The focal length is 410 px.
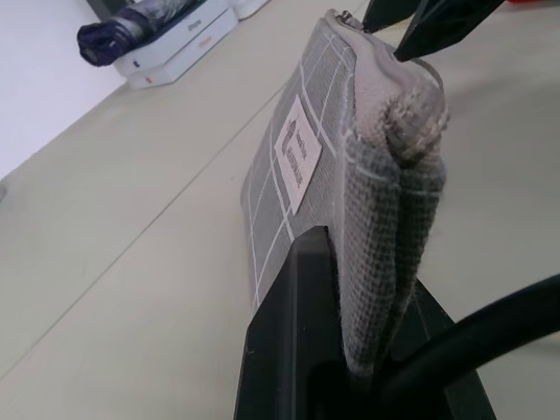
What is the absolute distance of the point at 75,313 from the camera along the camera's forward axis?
0.277 meters

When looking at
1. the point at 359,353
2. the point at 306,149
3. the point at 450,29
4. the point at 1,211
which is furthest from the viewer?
the point at 1,211

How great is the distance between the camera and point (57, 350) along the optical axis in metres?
0.257

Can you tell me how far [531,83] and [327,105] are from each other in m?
0.171

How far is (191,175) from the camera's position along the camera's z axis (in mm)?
351

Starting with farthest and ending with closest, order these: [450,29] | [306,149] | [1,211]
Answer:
[1,211], [450,29], [306,149]

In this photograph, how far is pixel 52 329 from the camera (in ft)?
0.904

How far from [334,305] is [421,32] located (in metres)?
0.162

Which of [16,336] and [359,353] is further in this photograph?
[16,336]

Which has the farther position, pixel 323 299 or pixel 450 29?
pixel 450 29

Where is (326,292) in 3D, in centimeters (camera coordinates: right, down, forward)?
(0.7, 1.3, 6.6)

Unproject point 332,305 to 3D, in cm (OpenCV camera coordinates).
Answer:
(0.8, 1.5, 6.4)

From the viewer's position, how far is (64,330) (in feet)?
0.881

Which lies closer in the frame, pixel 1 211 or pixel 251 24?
pixel 1 211

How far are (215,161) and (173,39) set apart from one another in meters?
0.304

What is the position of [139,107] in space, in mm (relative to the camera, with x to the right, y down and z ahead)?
(-188, -138, 563)

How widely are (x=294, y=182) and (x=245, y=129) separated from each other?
22.7 centimetres

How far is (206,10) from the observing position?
2.000ft

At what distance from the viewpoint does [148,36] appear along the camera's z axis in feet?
1.896

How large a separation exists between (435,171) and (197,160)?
0.324 meters

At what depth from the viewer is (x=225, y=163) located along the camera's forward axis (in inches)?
13.32

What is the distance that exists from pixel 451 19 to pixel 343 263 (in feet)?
0.522

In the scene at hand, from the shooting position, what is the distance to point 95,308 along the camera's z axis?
27.2 centimetres
